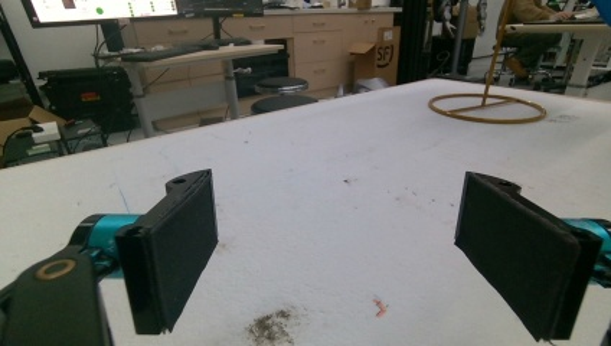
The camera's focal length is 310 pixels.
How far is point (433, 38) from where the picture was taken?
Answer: 351.7 centimeters
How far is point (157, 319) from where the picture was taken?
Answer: 6.9 centimeters
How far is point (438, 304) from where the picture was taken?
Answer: 16.2 centimeters
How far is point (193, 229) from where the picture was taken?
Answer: 8.6 centimeters
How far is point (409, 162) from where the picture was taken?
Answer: 31.7 centimeters
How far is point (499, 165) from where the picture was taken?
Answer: 30.4 centimeters
